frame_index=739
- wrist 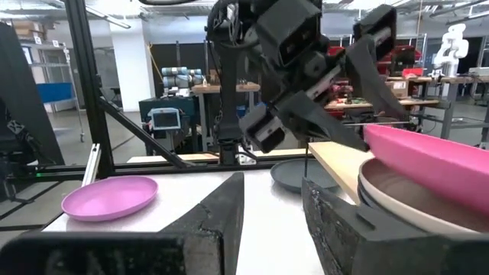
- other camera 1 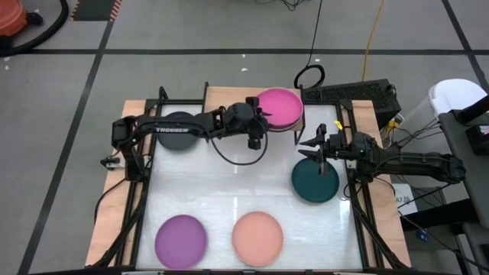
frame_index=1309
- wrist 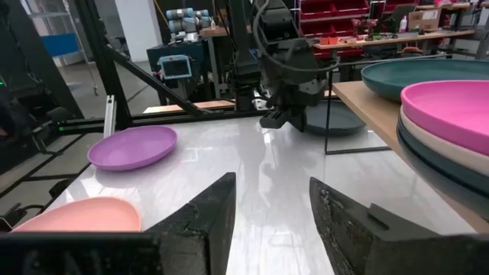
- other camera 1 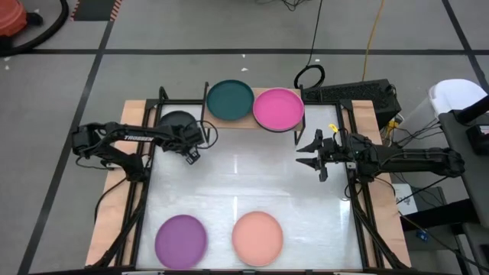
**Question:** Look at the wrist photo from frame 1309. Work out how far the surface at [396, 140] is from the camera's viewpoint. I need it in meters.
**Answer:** 0.23

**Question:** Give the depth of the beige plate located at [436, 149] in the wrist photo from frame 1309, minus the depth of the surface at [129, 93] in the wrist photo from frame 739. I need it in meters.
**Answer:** -4.62

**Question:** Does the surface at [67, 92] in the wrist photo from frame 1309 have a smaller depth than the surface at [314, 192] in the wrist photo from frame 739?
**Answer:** nope

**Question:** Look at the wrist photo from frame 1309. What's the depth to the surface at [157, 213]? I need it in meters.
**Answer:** 0.39

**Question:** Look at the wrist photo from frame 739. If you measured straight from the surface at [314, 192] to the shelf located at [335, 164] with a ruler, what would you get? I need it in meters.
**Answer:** 0.29

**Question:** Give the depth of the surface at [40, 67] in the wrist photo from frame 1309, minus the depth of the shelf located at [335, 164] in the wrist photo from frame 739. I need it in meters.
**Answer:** 2.00

